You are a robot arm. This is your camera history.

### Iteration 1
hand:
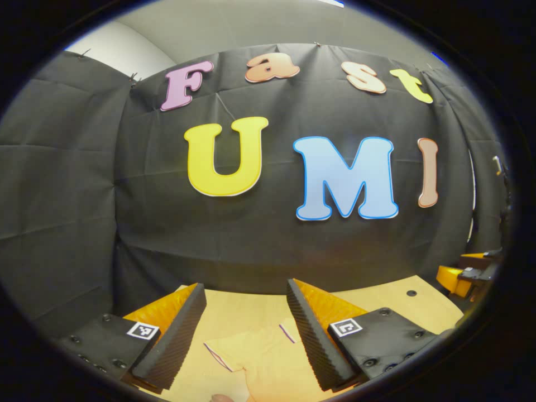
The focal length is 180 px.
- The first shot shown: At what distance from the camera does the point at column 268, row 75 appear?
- 66.3 cm

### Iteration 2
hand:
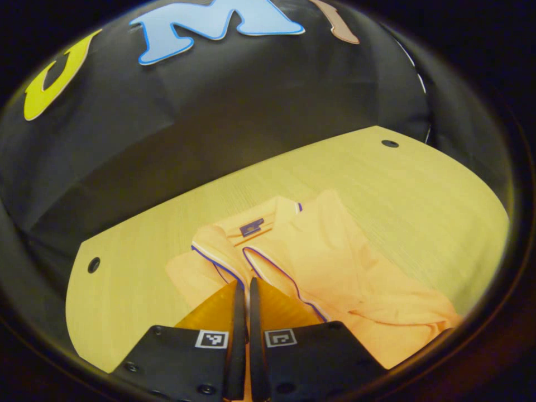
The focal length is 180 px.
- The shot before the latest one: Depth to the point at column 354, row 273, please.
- 59.4 cm

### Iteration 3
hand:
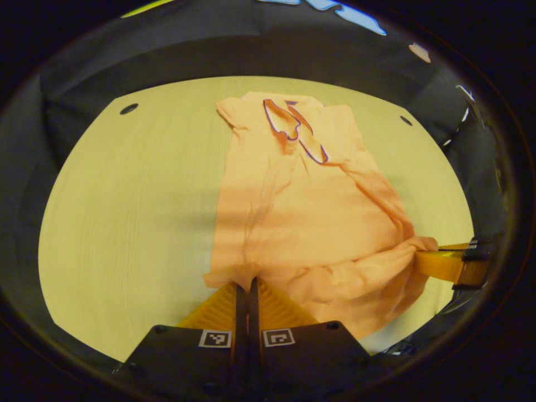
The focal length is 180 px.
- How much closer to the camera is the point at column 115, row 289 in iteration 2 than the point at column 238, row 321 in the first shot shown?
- 28.8 cm
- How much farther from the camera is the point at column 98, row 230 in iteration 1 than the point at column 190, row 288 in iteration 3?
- 39.4 cm
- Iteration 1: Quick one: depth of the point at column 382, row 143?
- 55.0 cm
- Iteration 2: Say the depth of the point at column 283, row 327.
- 6.9 cm
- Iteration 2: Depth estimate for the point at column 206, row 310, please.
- 8.4 cm
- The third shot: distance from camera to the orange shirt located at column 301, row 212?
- 20.9 cm
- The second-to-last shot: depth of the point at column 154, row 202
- 39.6 cm
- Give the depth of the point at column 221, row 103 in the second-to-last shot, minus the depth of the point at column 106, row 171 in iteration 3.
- 9.6 cm
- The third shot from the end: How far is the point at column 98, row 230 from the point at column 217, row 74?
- 108.8 cm
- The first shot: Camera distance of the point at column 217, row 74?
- 68.1 cm
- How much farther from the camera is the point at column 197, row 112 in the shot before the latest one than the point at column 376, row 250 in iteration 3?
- 11.7 cm
